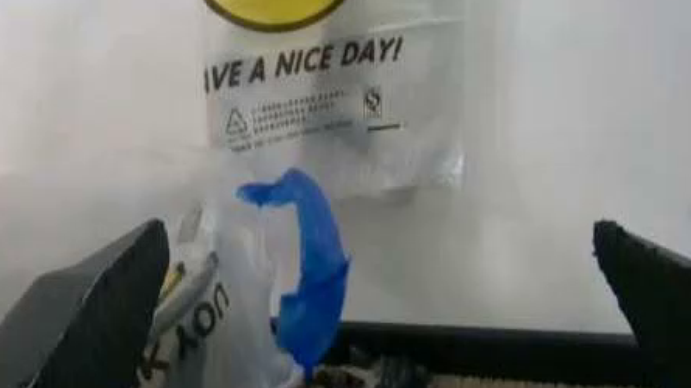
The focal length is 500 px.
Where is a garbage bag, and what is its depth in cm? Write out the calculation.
Pixel: (317, 6)
Edge pixels: (202, 24), (463, 24)
Span in the image = 463 - 202 = 261 px
True span ≈ 22.2 cm
Depth = focal length × true span / span in the image = 500 × 22.2 / 261 = 42.5 cm
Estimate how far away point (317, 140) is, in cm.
46.6
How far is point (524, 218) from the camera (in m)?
0.502
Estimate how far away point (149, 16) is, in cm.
54.3
